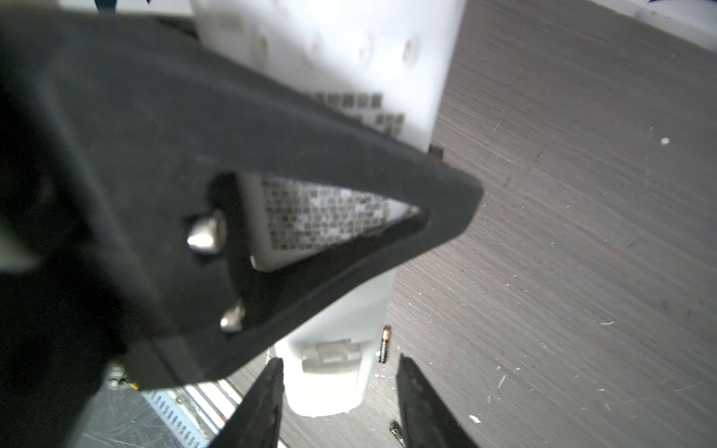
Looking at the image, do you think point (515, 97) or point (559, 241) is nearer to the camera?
point (559, 241)

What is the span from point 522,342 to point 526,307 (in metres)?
0.041

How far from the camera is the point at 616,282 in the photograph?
0.298 meters

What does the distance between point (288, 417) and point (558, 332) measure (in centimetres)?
38.4

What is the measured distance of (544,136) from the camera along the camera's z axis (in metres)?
0.324

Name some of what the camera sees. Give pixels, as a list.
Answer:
- battery-cover latch [329, 353]

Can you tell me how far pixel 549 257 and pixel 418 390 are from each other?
340 mm

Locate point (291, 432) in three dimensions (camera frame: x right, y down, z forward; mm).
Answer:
(-76, 288, 377)

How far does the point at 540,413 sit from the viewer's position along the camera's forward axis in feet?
1.007

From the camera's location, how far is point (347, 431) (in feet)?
1.175

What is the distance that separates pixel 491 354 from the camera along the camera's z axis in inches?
12.72

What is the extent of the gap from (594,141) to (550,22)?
6.29 inches

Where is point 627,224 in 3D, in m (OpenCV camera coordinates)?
(0.340, -0.003, 0.299)

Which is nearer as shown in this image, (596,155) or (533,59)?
(596,155)

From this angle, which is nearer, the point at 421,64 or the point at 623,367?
the point at 421,64

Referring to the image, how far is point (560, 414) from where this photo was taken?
11.91 inches

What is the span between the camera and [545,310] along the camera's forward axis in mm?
313

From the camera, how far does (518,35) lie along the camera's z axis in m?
0.339
